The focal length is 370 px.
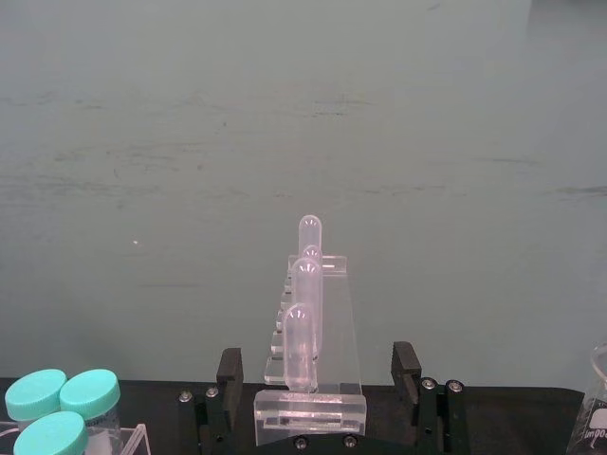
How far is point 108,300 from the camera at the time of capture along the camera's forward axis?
27.71 inches

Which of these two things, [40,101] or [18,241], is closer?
[40,101]

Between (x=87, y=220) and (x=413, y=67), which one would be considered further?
(x=87, y=220)

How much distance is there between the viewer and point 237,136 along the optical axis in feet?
1.935

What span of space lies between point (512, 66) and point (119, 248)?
2.325 ft

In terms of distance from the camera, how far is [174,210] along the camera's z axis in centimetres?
64.1

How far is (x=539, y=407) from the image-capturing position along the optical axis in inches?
15.04

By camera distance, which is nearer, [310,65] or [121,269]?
[310,65]

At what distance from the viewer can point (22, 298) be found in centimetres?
70.3

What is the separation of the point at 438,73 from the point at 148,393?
576 millimetres

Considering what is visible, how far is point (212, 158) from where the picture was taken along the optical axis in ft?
1.985

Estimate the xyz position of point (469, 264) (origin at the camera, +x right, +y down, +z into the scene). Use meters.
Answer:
(0.298, 0.065, 0.662)

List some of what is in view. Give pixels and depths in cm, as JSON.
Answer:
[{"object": "long test tubes", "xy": [296, 342], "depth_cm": 15.8}]

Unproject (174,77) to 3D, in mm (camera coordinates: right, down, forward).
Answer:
(-191, -228, 561)

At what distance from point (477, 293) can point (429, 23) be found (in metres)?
0.464

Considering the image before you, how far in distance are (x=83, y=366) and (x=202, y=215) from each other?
1.403ft

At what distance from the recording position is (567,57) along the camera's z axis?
547 mm

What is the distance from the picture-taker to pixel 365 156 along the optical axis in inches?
23.45
